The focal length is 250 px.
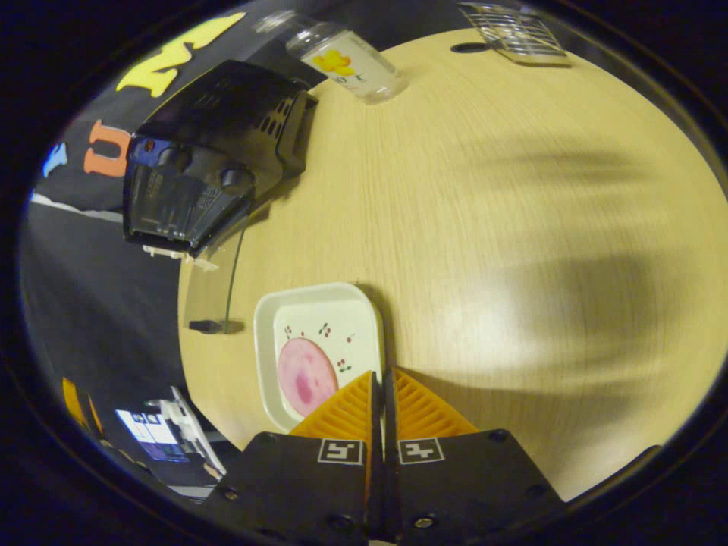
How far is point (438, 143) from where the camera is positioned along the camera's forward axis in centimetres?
15.1

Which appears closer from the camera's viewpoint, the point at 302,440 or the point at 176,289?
the point at 302,440

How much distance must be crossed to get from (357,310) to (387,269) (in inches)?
1.49

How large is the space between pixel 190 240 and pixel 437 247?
472 mm

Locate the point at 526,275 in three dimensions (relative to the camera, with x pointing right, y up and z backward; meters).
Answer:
(0.085, -0.001, -0.106)

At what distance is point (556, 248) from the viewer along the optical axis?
9.7cm

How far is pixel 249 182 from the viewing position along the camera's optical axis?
8.50 inches

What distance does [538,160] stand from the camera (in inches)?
4.11

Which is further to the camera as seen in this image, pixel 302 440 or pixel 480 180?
pixel 480 180

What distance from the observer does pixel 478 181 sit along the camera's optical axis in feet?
0.426

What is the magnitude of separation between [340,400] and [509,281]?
11.2cm

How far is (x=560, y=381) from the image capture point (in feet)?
0.267

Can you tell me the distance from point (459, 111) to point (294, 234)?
202mm

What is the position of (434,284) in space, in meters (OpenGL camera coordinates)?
(0.042, -0.008, -0.139)

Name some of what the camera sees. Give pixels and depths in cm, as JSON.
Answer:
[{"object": "plate", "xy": [355, 321], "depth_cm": 16.3}]

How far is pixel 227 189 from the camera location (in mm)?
211

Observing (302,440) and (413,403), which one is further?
(413,403)

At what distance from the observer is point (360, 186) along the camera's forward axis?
0.628 feet
